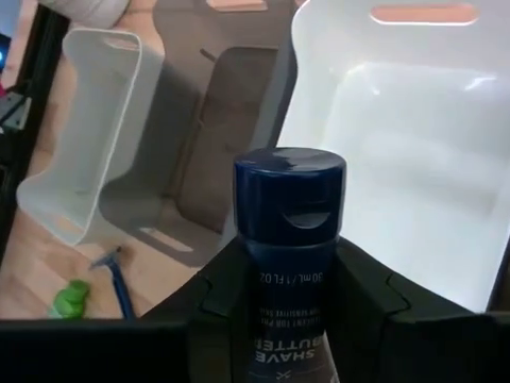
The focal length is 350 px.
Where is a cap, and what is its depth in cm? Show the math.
Pixel: (288, 181)
Edge pixels: (235, 196), (343, 196)
Apparent size = 343 - 235 = 108 px
True size: about 2.6 cm
Distance = focal length * true size / apparent size = 350 * 2.6 / 108 = 8.4 cm
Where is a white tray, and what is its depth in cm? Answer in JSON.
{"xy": [423, 96], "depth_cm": 24.1}
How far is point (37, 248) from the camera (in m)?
0.486
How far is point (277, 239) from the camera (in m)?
0.081
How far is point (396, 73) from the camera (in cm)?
25.2
